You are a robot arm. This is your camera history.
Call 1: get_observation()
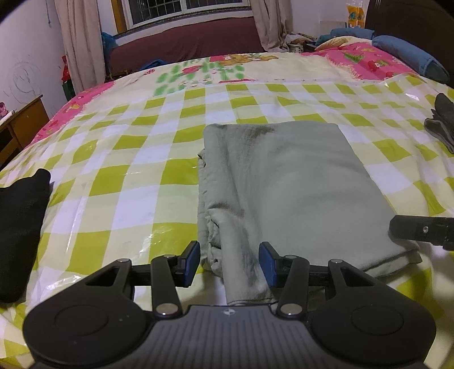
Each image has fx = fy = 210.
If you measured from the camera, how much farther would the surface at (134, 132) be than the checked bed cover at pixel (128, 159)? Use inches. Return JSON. {"answer_in": 3}
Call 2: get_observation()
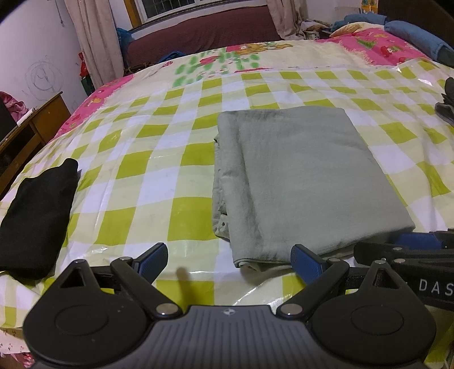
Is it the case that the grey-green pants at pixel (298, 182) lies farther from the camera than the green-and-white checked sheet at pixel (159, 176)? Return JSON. {"answer": false}
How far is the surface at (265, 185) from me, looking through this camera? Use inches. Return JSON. {"answer_in": 8}
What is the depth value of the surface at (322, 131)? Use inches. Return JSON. {"answer_in": 10}
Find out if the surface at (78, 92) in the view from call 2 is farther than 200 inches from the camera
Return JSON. {"answer": false}
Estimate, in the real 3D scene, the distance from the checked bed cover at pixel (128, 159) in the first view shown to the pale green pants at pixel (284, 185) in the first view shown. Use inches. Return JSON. {"answer_in": 9}
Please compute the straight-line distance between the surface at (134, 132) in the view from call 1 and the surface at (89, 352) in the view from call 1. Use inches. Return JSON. {"answer_in": 16}
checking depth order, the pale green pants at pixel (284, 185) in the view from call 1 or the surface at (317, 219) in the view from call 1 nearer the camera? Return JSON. {"answer": "surface at (317, 219) in the view from call 1"}
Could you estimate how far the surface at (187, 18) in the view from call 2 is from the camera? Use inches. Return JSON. {"answer_in": 61}
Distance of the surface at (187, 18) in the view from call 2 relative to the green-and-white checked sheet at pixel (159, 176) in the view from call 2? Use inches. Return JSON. {"answer_in": 88}
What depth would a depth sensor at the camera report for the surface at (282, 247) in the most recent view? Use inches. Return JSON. {"answer_in": 6}
